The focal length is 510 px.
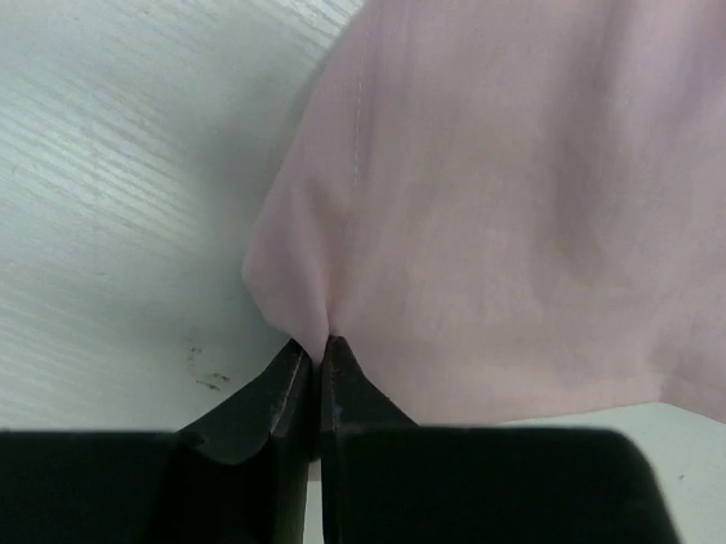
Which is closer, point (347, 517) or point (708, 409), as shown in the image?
point (347, 517)

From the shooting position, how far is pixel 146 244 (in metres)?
0.130

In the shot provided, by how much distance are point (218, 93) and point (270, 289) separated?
0.171 ft

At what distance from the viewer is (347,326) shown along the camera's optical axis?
5.80 inches

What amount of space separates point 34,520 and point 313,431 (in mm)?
51

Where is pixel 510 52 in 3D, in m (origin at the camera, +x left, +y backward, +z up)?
(-0.036, -0.128, 0.054)

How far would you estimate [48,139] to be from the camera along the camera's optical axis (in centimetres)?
11.6

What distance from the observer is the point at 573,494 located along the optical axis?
0.031m

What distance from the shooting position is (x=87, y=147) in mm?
118

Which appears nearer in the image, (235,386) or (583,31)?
(583,31)

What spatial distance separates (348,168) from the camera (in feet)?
0.426

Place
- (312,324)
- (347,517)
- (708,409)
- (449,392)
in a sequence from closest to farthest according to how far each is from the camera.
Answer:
(347,517), (312,324), (449,392), (708,409)

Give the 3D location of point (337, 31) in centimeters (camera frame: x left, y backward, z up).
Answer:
(0.6, -11.9, 5.6)

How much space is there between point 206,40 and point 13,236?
69 millimetres

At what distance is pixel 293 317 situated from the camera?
0.468 feet

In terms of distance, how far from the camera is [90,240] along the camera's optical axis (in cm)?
12.6

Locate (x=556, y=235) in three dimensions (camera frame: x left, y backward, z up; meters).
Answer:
(-0.056, -0.150, 0.011)

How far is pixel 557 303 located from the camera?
6.28 inches

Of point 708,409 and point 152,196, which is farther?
point 708,409

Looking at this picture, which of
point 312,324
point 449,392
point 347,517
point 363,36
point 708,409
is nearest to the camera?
point 347,517

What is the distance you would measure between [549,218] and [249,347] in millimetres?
95

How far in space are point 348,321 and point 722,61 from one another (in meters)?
0.122

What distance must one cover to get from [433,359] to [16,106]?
12.9 cm
